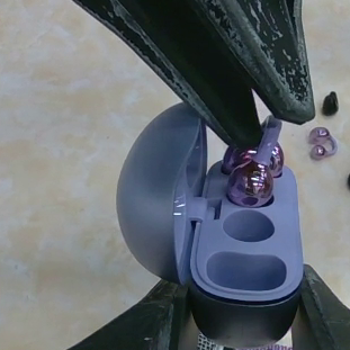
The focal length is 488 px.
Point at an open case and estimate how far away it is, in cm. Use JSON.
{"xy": [243, 260], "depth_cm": 11.6}
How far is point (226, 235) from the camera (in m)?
0.119
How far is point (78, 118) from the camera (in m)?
0.453
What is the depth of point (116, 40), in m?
0.513
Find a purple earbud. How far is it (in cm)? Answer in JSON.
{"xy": [250, 181], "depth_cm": 12.9}
